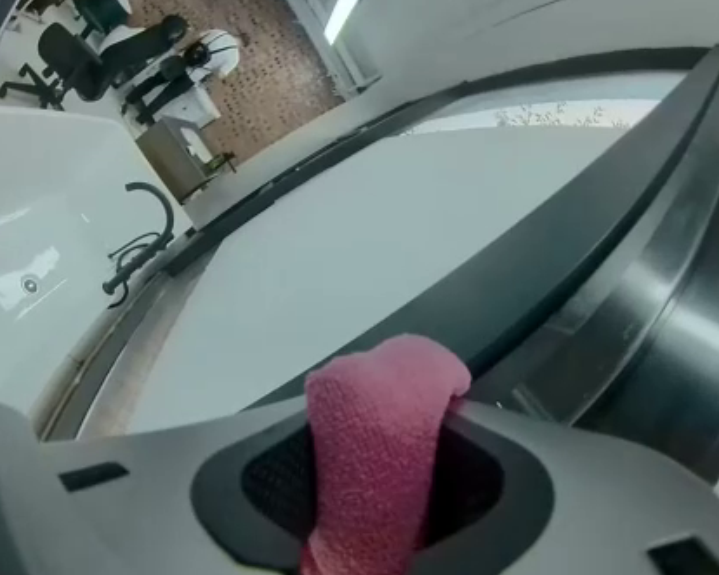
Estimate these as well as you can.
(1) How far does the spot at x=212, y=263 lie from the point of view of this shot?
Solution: 108.8 centimetres
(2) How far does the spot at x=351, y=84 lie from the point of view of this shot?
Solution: 272.0 centimetres
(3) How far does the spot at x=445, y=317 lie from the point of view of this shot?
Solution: 13.4 centimetres
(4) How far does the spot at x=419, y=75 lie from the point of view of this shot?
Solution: 184.5 centimetres
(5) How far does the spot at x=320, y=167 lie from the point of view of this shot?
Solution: 144.1 centimetres
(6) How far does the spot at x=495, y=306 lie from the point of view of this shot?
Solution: 12.1 centimetres
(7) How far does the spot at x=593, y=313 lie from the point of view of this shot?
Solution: 11.0 centimetres
